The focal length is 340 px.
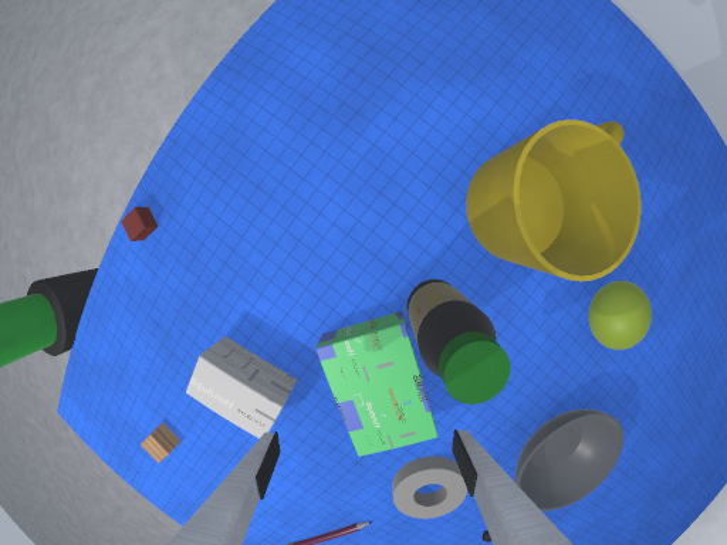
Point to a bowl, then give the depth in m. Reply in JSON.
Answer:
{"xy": [568, 457], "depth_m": 0.270}

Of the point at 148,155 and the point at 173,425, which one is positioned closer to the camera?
the point at 173,425

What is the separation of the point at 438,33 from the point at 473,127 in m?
0.088

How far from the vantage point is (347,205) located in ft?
0.827

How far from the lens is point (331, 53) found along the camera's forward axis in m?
0.235

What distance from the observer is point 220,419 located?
11.18 inches

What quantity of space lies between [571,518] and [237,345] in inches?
17.27

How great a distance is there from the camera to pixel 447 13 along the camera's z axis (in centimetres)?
22.5

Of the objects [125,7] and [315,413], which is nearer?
[315,413]

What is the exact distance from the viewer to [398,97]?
23.8cm

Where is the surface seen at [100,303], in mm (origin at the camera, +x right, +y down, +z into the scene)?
(-270, 31, 275)

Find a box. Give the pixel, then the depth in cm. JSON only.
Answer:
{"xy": [378, 383], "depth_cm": 23.4}

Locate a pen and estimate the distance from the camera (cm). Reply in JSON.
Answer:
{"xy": [332, 534], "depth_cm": 29.1}

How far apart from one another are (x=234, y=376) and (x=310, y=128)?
195mm

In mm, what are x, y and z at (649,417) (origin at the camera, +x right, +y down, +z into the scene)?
(326, 166, 266)

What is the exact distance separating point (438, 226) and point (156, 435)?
329 millimetres

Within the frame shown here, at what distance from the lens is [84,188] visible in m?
0.937

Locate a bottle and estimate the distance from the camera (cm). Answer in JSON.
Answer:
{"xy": [465, 349], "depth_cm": 13.3}

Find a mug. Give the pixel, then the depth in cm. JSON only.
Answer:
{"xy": [558, 200], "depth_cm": 23.9}

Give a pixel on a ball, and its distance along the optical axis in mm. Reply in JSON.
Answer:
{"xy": [619, 315], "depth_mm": 203}

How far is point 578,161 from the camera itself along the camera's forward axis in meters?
0.190

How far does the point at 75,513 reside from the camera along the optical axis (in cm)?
123.4

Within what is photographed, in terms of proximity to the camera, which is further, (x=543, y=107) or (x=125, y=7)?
(x=125, y=7)
